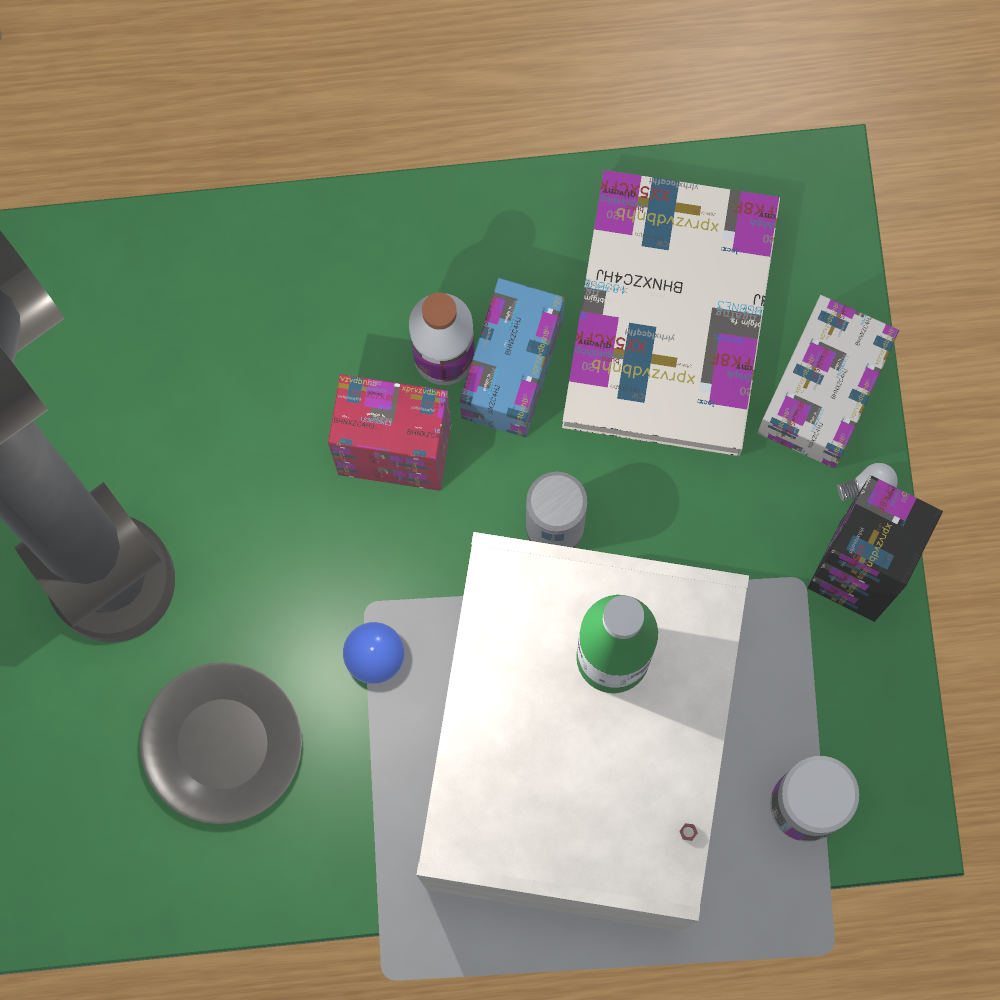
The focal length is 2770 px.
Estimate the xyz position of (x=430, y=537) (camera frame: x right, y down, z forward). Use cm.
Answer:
(-6.4, 3.4, 253.9)

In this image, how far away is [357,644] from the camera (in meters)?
2.468

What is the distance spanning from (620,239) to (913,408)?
891mm

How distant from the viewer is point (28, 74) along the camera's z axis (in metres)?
3.437

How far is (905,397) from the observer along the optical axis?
11.003 feet

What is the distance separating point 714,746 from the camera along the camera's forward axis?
2248 millimetres

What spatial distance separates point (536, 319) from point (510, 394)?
7.3cm

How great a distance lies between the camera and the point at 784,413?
2.496 meters

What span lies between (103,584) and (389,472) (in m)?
0.292

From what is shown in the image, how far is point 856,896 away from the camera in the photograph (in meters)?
3.242

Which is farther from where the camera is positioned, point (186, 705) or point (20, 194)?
point (20, 194)

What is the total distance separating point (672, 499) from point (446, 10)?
43.84 inches

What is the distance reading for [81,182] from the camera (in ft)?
11.190

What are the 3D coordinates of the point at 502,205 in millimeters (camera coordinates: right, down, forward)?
(2, -276, 2598)

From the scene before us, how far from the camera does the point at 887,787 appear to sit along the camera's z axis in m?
2.494

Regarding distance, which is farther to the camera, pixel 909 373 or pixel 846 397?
pixel 909 373
